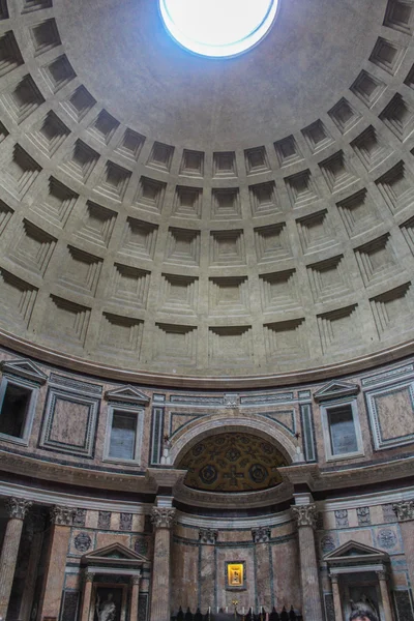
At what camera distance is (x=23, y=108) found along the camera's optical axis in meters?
21.7

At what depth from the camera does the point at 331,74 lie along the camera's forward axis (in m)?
22.6

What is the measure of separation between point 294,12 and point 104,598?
23273mm

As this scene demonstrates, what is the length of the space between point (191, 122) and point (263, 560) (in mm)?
18803

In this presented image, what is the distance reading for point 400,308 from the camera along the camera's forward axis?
22797 mm

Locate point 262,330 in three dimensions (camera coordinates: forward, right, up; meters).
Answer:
(25.09, 2.57, -0.94)

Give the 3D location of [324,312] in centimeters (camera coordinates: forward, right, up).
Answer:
(2438, 530, -7)

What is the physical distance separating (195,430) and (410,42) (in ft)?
56.4

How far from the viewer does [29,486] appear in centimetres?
1919

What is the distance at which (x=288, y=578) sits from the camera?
805 inches

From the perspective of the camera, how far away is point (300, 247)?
996 inches

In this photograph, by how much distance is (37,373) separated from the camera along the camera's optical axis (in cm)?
2116

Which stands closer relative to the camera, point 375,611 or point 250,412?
point 375,611

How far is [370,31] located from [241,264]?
11021 millimetres

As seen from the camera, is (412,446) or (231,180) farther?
(231,180)

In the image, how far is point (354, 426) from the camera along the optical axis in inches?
844

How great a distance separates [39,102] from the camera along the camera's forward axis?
21875 millimetres

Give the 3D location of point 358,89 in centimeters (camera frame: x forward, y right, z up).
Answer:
(2266, 636, 927)

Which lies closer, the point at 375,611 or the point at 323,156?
the point at 375,611

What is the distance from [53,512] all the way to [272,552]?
8.60m

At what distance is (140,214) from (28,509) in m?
13.5
